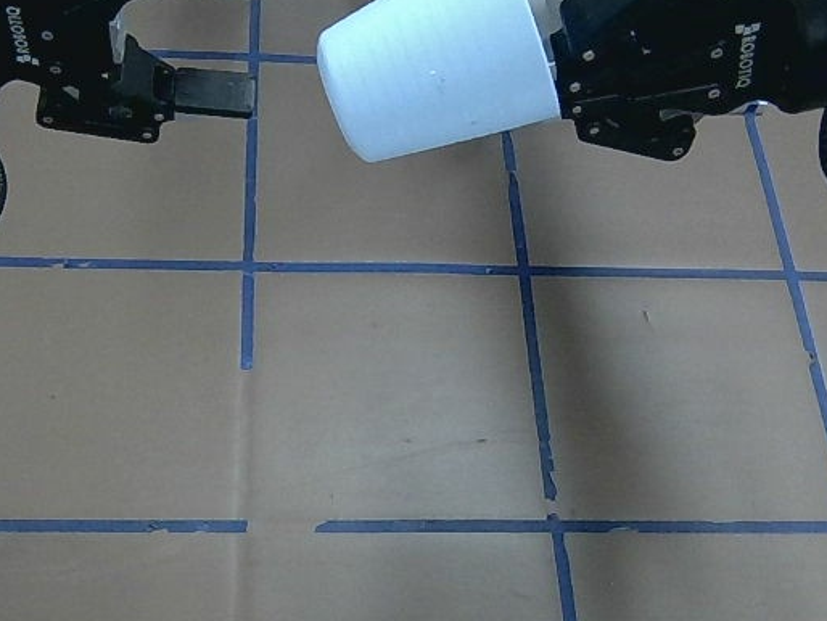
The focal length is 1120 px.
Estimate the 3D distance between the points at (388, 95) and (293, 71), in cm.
66.7
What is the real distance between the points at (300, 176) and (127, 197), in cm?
15.6
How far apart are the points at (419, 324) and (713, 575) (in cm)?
30.7
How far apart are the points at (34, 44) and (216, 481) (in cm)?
44.5
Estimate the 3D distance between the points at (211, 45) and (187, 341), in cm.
33.2
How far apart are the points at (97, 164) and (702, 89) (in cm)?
65.8
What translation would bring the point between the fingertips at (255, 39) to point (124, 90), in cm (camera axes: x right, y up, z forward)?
-6.2, -1.8, 1.9
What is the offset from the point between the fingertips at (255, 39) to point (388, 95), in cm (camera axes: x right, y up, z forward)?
5.7, -3.8, -5.3
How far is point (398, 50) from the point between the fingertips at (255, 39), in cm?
8.7
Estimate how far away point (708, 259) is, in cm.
99.5
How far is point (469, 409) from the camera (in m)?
0.908
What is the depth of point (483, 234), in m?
0.996
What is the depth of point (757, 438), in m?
0.908
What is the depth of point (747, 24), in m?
0.453
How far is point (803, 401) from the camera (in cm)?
93.0
